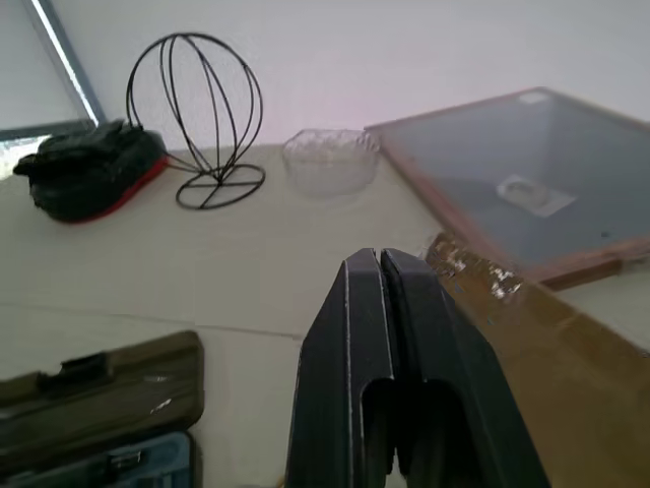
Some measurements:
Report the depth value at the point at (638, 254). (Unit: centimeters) Roughly 31.2 centimeters.
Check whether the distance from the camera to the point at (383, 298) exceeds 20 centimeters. No.
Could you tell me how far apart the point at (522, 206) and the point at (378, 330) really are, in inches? Somewhere around 14.7 inches.
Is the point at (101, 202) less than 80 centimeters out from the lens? Yes.
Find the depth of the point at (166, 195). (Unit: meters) Depth: 0.598 meters.
